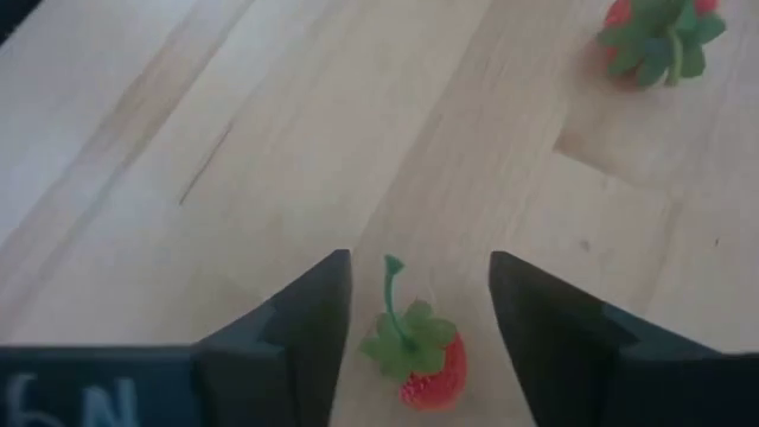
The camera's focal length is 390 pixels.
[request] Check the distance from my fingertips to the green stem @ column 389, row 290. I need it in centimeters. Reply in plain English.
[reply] 1.9 cm away.
